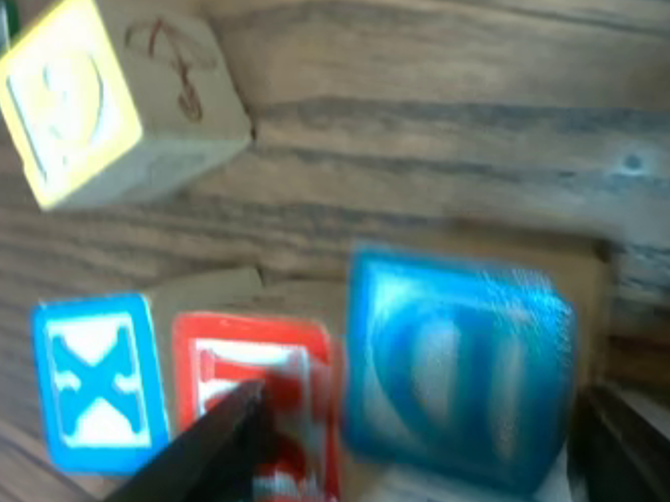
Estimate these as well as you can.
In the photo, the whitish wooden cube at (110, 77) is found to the left of the gripper.
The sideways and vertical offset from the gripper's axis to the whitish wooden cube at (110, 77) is 5.3 cm left and 4.0 cm up.
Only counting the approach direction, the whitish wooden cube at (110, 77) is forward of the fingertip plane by 3.7 cm.
